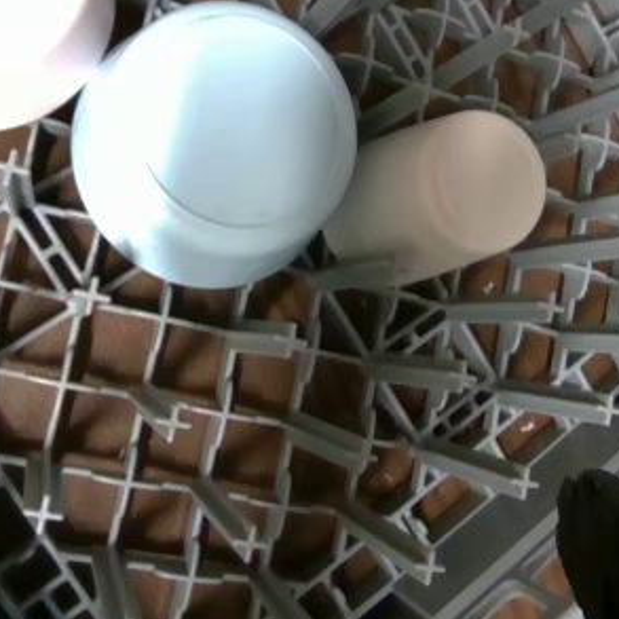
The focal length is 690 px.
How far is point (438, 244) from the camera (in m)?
0.272
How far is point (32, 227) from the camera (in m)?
0.313
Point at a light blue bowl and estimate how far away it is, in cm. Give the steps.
Pixel: (214, 142)
Endpoints: (121, 253), (305, 32)
Size in the image = √((305 − 121)² + (253 − 32)²) = 288 px
Real size ≈ 11.2 cm
Distance = focal length × real size / size in the image = 690 × 11.2 / 288 = 26.8 cm
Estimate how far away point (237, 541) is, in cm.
28.7
